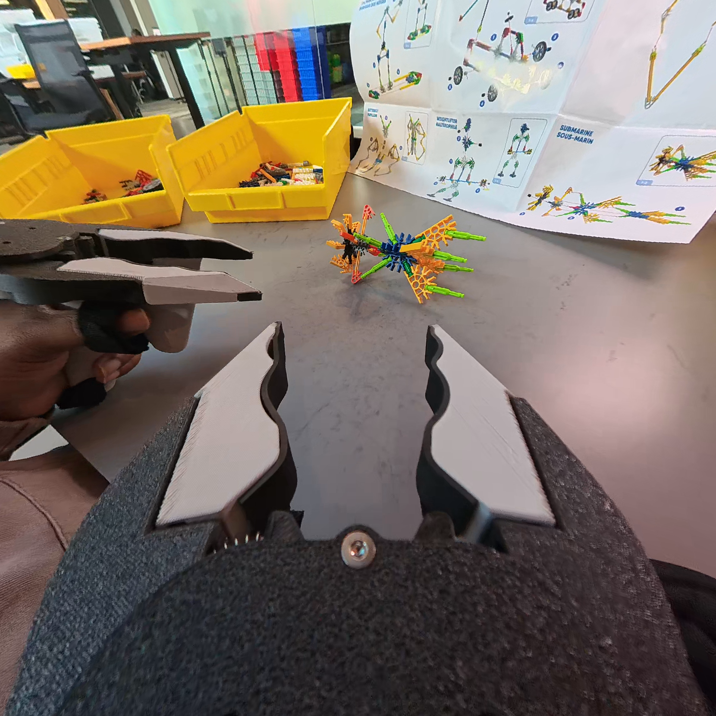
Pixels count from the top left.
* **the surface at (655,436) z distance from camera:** 19 centimetres
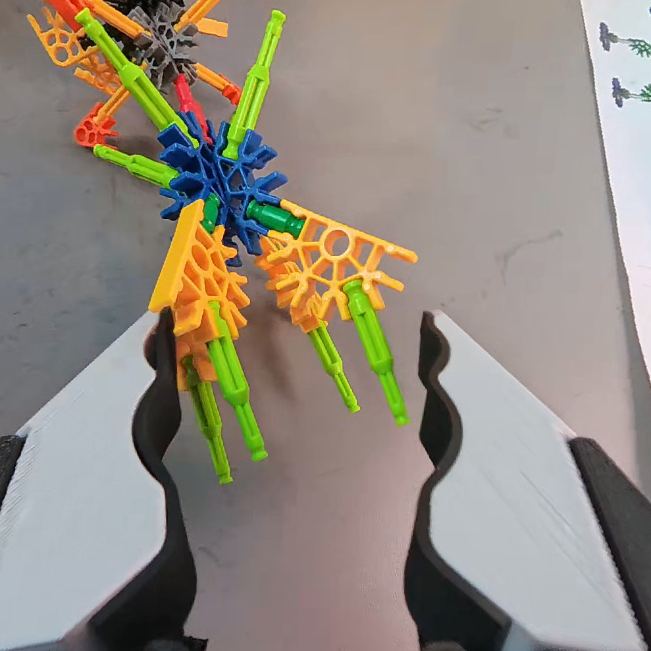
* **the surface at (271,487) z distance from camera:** 16 centimetres
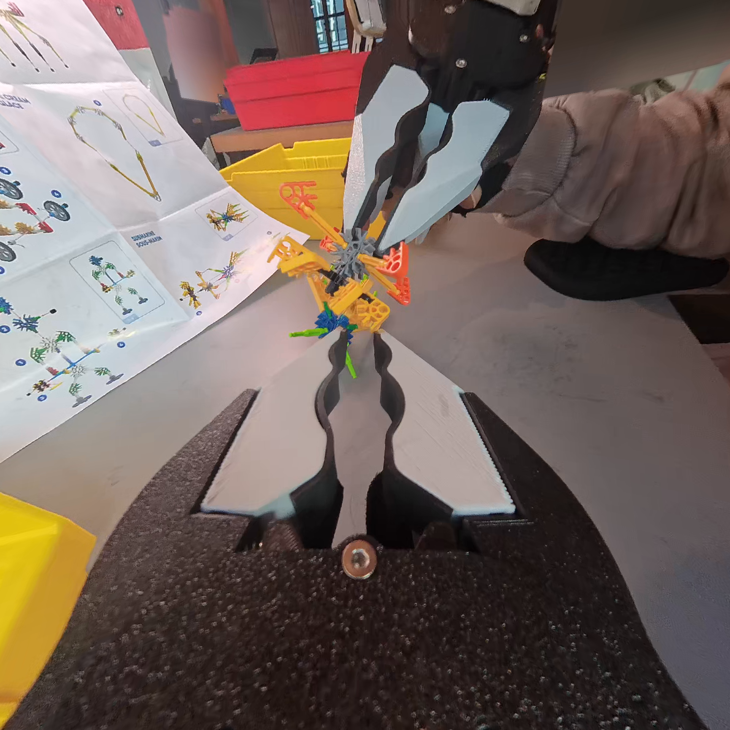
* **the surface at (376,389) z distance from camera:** 26 centimetres
